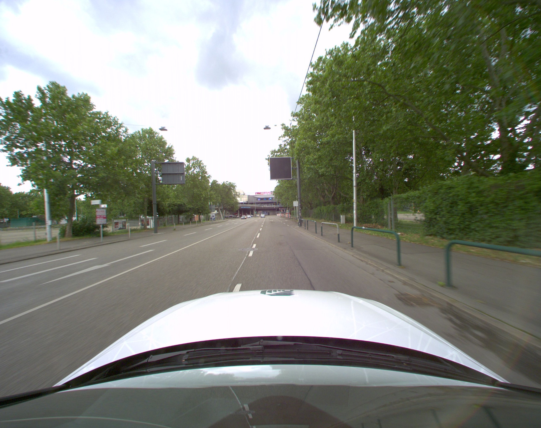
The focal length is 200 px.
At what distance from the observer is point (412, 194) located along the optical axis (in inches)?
416

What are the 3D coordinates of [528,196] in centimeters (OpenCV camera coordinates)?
(726, -46, 579)

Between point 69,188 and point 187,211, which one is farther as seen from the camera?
point 187,211

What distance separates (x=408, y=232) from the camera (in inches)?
437

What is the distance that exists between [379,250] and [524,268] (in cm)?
341

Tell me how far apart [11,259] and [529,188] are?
771 inches

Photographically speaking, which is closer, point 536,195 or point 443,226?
point 536,195

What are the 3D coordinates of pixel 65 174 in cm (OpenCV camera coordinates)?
(-1461, -264, 1413)

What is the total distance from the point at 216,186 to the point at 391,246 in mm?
73850

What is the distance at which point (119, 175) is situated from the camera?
51.8 ft

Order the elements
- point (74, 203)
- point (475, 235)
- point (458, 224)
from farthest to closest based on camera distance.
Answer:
1. point (74, 203)
2. point (458, 224)
3. point (475, 235)

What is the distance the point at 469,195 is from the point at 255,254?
8.10m

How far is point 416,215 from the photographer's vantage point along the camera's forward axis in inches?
407

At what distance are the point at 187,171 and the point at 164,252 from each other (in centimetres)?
3548

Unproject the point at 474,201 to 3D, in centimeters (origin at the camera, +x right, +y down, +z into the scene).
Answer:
(712, -40, 719)

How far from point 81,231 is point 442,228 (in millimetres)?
26715

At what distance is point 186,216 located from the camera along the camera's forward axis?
4316 centimetres

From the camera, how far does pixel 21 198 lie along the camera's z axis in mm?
72043

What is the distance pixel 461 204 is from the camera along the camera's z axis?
299 inches

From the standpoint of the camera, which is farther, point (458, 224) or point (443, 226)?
point (443, 226)

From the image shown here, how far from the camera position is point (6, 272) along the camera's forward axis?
22.4 ft

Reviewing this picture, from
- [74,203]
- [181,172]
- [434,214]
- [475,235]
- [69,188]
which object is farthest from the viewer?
[181,172]

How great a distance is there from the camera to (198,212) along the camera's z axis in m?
49.4
